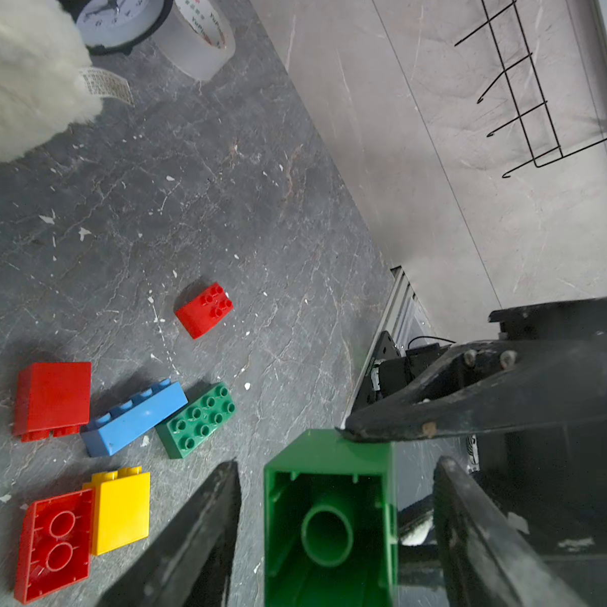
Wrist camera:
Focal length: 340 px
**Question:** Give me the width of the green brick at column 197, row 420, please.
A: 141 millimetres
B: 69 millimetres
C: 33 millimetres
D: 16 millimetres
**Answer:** C

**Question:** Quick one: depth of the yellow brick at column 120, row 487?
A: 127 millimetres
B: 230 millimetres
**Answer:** B

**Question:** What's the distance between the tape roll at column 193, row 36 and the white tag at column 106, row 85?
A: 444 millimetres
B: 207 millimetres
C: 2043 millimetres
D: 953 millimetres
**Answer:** B

